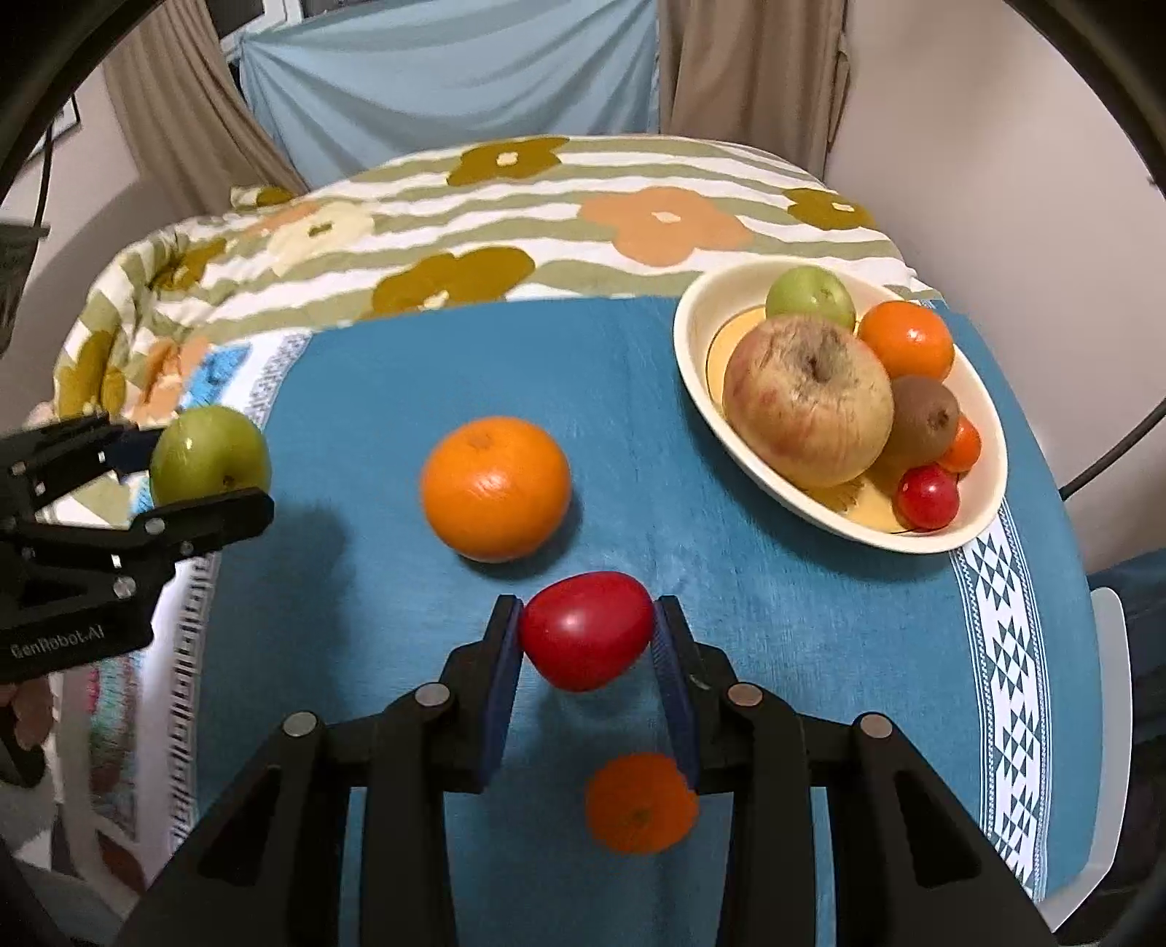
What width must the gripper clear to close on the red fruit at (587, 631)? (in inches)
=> ~1.3 inches.
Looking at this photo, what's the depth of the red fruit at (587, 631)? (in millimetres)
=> ~100 millimetres.
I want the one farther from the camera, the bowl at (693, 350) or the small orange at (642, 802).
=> The bowl.
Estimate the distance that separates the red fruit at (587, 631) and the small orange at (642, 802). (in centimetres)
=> ~6.4 centimetres.
